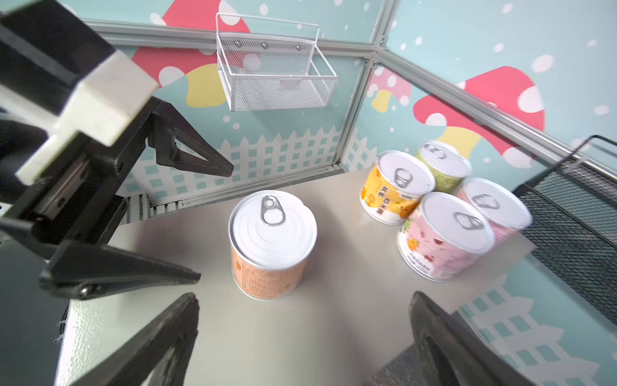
Compute the norm of the vector from point (499,241) to the desk at pixel (300,344). Give it in centimetres. 25.7 centimeters
How much more distant from the viewpoint is point (257,16) than point (499,241) (centimetres)? 24.5 centimeters
Can you tell if the desk at pixel (300,344) is more than 26 centimeters away from the camera? True or false? false
